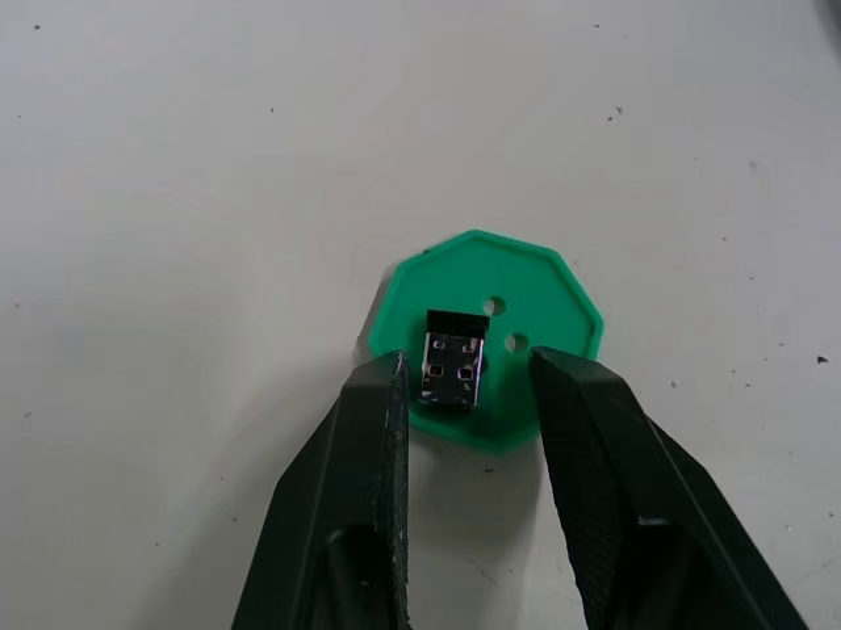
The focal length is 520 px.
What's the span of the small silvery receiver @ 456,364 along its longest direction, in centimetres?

approx. 1.9 centimetres

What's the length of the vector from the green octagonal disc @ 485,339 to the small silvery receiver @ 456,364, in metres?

approx. 0.009 metres

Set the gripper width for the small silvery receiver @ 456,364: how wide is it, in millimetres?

approx. 11 millimetres

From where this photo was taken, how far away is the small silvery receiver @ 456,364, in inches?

approx. 4.0 inches

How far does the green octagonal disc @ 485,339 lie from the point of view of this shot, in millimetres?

approx. 106 millimetres

